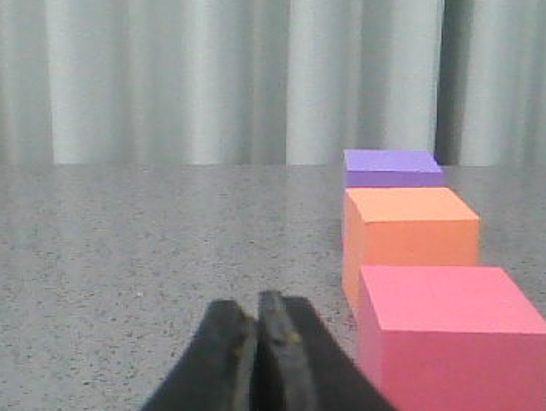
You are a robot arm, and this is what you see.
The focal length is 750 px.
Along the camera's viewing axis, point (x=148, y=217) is 57.7 centimeters out.
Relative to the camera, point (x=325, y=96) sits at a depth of 73.1 centimeters.
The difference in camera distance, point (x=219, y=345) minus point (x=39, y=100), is -63.2 centimeters.
